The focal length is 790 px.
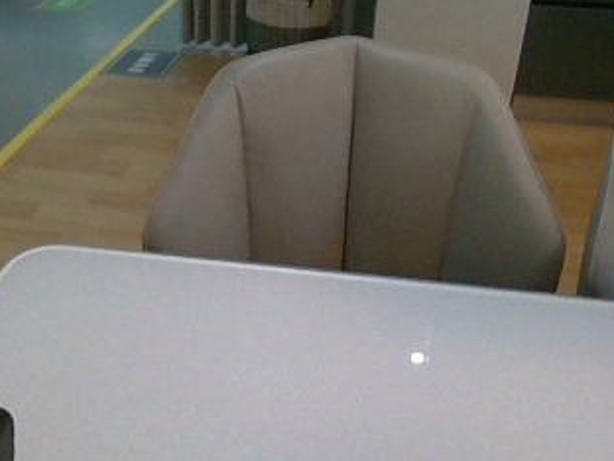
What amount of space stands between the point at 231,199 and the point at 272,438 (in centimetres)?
34.1

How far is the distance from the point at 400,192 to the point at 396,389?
0.898 feet

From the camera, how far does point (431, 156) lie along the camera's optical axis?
86.6 centimetres

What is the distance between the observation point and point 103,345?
27.69 inches

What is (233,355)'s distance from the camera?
0.704 m

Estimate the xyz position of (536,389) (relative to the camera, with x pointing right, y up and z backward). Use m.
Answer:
(0.198, -0.137, -0.684)

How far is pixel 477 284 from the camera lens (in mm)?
893

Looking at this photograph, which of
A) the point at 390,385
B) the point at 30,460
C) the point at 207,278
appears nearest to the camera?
the point at 30,460

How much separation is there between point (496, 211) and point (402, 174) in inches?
4.27

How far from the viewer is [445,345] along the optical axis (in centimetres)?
73.9

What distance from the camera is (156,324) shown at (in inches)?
29.12

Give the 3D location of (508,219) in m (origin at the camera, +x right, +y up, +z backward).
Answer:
(0.213, 0.011, -0.847)

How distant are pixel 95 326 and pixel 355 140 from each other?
1.141 feet

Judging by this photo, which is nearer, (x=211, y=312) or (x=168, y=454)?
(x=168, y=454)

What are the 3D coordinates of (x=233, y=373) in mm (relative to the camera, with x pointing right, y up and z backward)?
(-65, -125, -679)

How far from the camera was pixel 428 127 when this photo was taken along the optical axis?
0.861 metres

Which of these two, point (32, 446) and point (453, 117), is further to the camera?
point (453, 117)

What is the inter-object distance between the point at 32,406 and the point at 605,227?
23.98 inches

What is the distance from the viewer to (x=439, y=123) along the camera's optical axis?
85.8 centimetres

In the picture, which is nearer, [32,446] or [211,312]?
[32,446]

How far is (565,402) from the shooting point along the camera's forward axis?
2.197 feet

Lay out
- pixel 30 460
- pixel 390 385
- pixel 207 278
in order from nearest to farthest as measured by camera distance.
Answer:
pixel 30 460 < pixel 390 385 < pixel 207 278

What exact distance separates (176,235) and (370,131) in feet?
0.798
